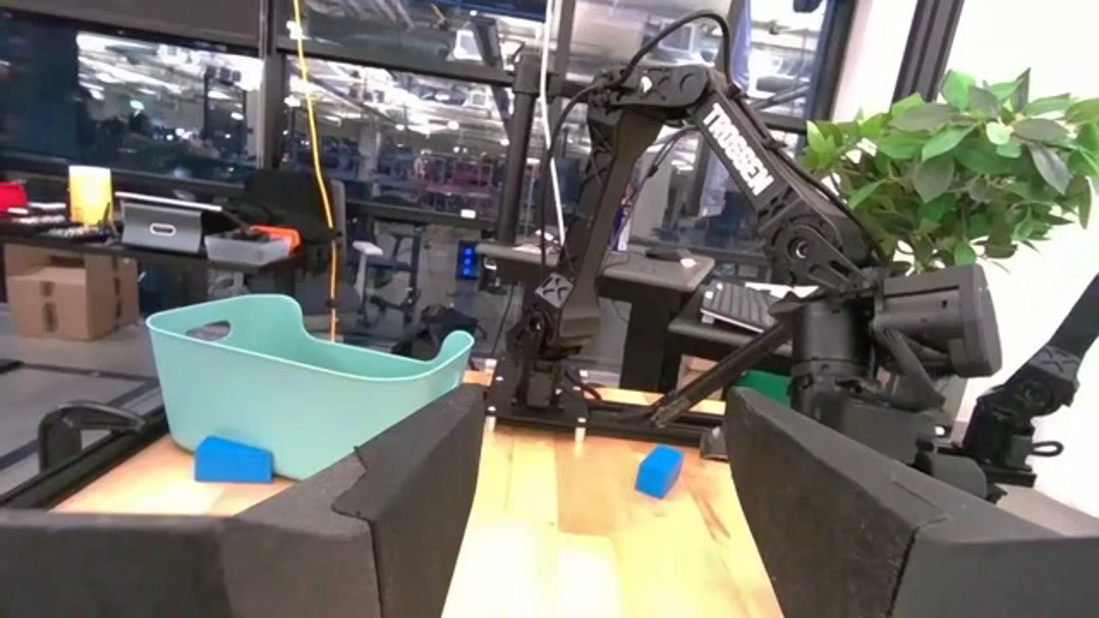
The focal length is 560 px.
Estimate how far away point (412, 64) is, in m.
3.187
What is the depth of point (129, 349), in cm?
279.9
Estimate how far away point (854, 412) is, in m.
0.399
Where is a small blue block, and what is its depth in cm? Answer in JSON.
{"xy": [230, 462], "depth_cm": 46.7}
